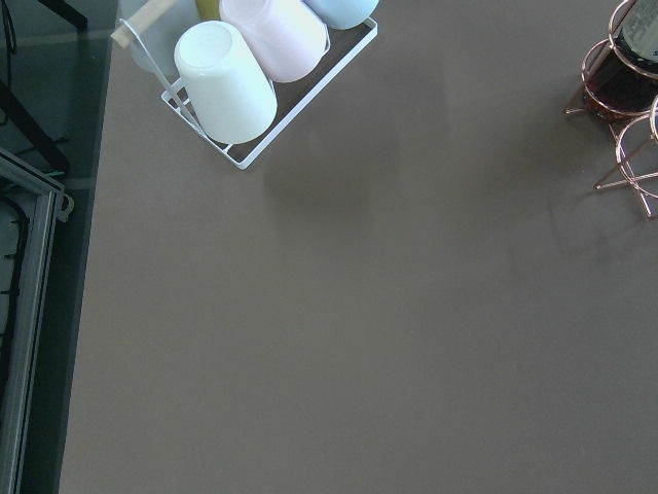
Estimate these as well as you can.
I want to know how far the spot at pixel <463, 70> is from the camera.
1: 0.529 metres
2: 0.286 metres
1
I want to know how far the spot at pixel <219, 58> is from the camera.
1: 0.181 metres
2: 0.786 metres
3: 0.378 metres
3
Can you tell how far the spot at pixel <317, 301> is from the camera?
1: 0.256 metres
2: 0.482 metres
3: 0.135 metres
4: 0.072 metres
2
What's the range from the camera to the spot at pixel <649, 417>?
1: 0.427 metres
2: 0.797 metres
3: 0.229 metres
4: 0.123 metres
1
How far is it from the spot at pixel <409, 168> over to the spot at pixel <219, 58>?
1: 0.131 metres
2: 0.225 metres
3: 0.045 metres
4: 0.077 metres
2
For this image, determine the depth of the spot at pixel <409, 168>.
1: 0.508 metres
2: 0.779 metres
1
